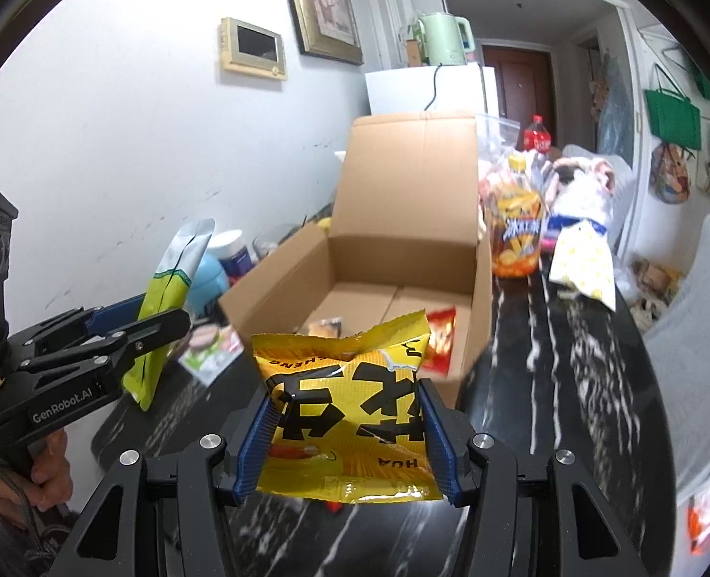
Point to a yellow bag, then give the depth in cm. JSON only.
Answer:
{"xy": [348, 410], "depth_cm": 9.3}

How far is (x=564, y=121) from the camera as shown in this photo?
2354 mm

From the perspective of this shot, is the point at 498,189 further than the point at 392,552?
Yes

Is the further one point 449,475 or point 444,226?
point 444,226

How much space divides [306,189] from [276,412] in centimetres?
82.0

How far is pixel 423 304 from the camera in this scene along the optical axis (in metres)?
0.42

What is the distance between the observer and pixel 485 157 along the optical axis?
63.2cm

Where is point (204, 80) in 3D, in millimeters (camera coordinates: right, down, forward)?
(-301, -432, 426)

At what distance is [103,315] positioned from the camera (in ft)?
0.47

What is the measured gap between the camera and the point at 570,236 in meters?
0.43

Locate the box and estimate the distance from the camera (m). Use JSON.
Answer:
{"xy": [401, 249], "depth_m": 0.429}

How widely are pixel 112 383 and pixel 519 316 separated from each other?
44.3cm

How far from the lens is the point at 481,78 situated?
80.2 centimetres

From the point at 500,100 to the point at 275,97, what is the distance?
3568 mm

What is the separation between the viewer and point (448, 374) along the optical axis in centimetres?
31.0

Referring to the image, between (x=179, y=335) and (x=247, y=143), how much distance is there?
58.8 centimetres

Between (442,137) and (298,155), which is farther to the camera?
(298,155)

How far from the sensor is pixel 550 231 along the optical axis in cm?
50.1

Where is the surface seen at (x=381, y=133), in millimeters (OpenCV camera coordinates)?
(48, -275, 464)
